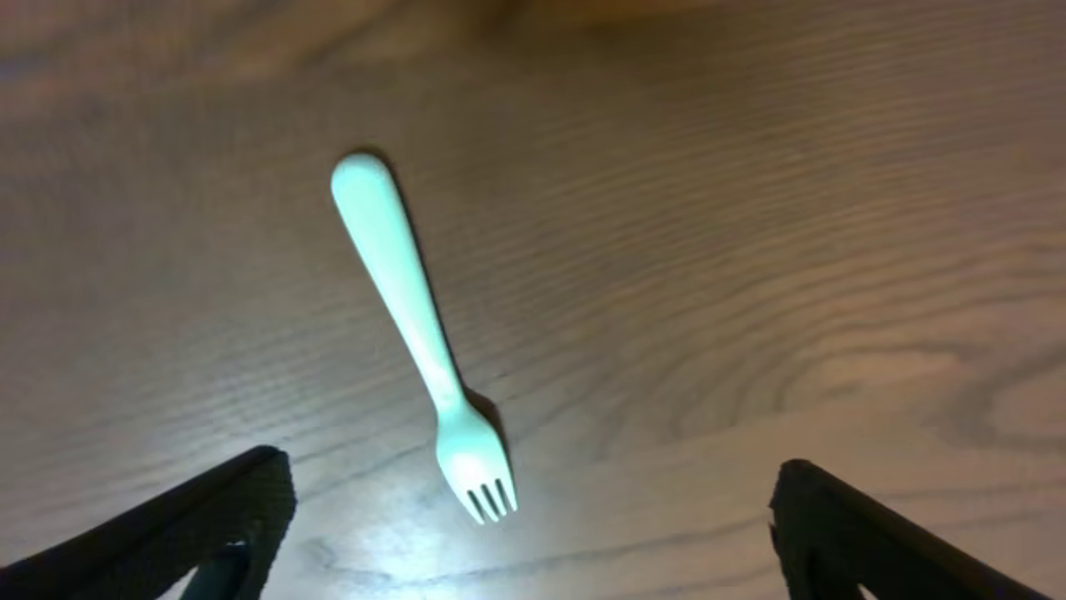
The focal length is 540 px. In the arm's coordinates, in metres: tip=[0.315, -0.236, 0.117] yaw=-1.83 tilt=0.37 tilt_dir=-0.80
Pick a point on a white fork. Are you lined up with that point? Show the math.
White fork: pixel (472, 457)
Where the gripper would land: (467, 346)
Error right in the image ~ 0.002 m
Error up in the image ~ -0.045 m
Image right, in the arm's axes = (cos(yaw), sin(yaw)) = (cos(-1.83), sin(-1.83)) = (-0.256, -0.967)
Image up, in the arm's axes = (-sin(yaw), cos(yaw)) = (0.967, -0.256)
Move = error right * image right + error up * image up = 0.002 * (-0.256, -0.967) + (-0.045) * (0.967, -0.256) = (-0.044, 0.010) m
Target = tip + move = (0.315, -0.236) + (-0.044, 0.010) = (0.271, -0.226) m
Length of the move = sqrt((-0.044)**2 + 0.010**2) = 0.045 m
Lined up (within 0.02 m)? 0.045 >= 0.02, so no
